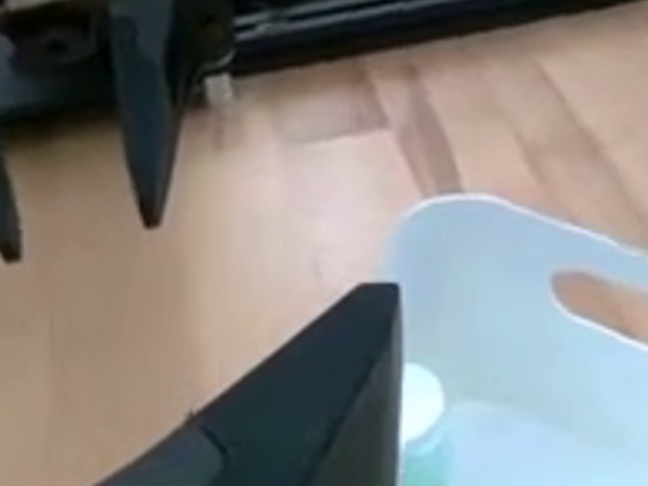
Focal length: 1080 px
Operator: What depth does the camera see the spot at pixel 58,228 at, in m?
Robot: Roughly 0.440 m.
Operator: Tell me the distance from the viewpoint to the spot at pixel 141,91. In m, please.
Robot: Roughly 0.264 m.
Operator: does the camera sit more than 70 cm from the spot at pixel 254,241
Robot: Nope.
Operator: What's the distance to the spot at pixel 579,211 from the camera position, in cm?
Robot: Roughly 41.8 cm.
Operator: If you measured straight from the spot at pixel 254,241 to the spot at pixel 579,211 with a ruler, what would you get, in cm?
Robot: Roughly 12.7 cm.
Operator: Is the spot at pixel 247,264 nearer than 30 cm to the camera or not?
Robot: Nope.
